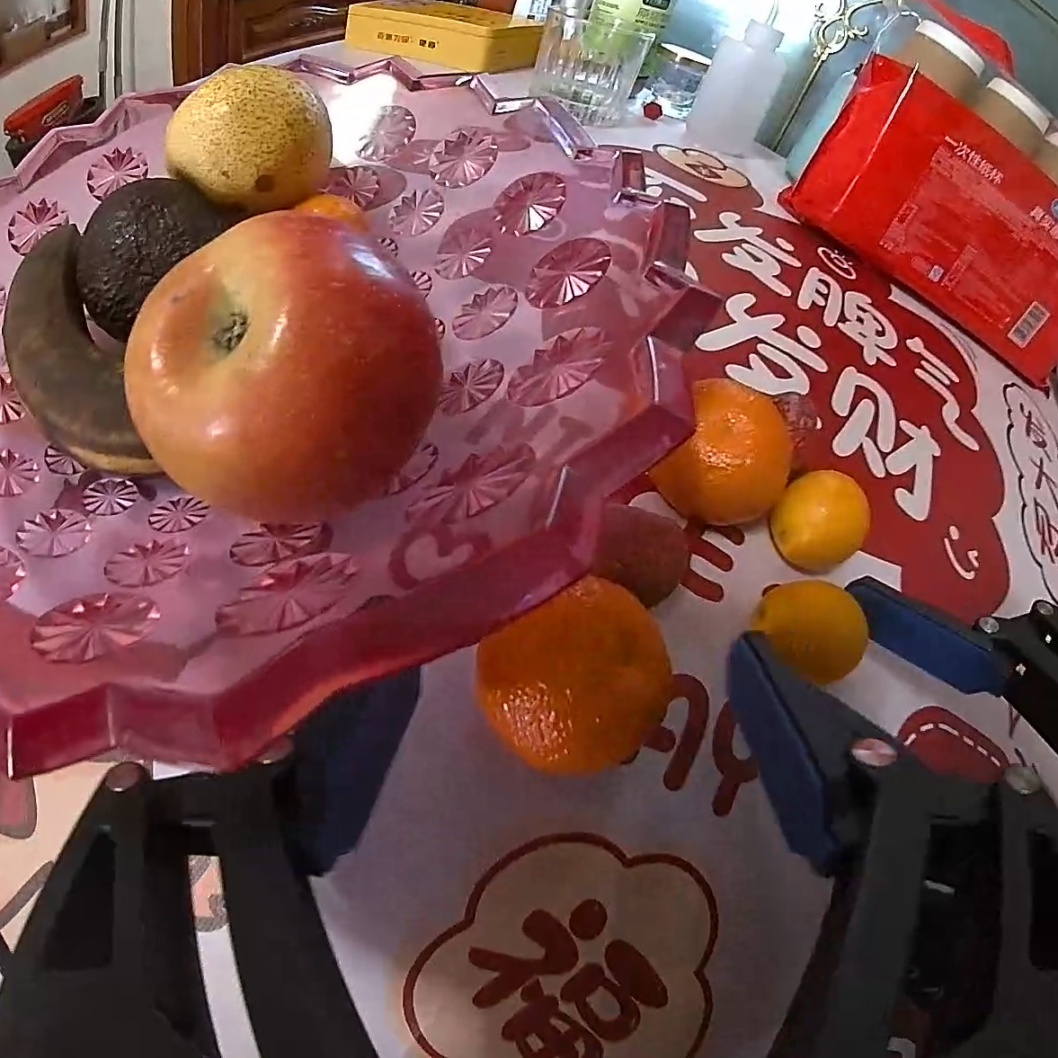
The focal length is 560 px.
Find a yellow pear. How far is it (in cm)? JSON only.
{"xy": [246, 136], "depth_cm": 12.4}
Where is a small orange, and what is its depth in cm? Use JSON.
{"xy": [809, 630], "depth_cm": 14.2}
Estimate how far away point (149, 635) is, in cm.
7.6
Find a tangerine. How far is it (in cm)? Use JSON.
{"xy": [571, 671], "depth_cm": 10.7}
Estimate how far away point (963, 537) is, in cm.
22.1
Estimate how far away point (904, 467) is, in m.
0.23
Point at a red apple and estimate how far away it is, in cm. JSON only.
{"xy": [283, 365], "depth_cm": 8.4}
